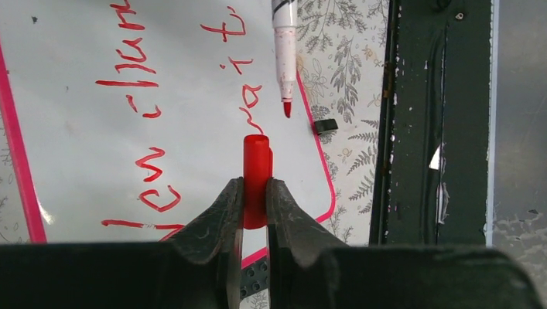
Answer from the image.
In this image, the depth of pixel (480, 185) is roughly 408mm.
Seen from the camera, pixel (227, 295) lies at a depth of 72mm.
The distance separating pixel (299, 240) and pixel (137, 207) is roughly 155mm.
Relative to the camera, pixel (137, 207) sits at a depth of 205mm.
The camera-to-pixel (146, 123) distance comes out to 224mm.
